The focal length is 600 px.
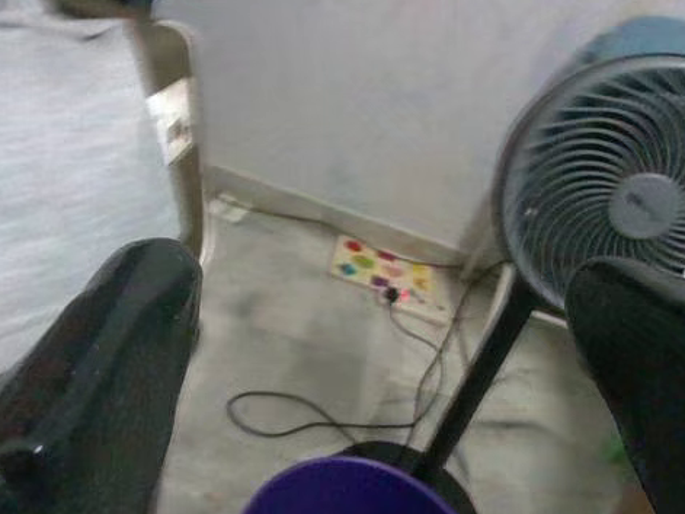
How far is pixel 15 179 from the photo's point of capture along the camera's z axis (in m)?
0.216

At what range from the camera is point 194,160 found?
455mm

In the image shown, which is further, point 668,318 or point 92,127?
point 92,127

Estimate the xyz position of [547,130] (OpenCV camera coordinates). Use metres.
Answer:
(0.188, -0.116, 0.533)

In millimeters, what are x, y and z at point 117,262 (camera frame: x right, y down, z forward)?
(-33, 1, 86)

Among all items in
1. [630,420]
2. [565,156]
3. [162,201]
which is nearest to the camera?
[630,420]

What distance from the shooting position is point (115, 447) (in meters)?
0.069

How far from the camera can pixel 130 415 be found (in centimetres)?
7.2

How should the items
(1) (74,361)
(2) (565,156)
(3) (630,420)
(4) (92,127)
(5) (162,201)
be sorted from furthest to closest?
(2) (565,156) → (5) (162,201) → (4) (92,127) → (3) (630,420) → (1) (74,361)

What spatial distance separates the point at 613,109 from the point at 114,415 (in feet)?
1.800

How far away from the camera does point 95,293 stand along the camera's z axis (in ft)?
0.254

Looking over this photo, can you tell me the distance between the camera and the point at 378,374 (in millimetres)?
1253

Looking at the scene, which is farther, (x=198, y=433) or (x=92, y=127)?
(x=198, y=433)

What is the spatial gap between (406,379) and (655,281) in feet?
4.002

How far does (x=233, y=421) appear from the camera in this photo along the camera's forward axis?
1046mm

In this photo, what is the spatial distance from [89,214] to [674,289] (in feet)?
0.721

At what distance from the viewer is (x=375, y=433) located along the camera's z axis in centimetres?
112.5

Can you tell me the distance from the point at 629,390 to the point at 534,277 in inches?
20.71

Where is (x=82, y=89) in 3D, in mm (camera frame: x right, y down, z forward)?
(-116, -75, 260)

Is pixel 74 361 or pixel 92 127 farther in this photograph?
pixel 92 127

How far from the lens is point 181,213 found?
0.350 m

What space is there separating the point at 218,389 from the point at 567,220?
29.39 inches

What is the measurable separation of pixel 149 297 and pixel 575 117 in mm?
525
